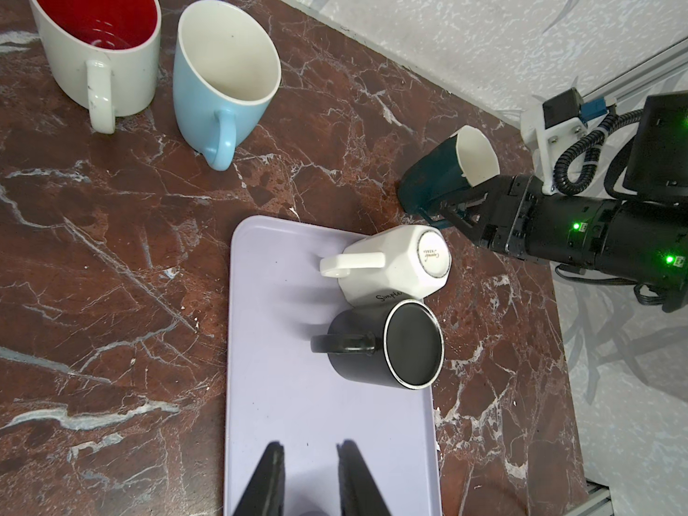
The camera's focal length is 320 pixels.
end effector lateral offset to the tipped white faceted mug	right by 3in
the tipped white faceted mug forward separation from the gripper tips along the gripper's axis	9in
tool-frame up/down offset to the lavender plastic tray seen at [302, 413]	down by 7in
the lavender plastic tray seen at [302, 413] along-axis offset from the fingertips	7in
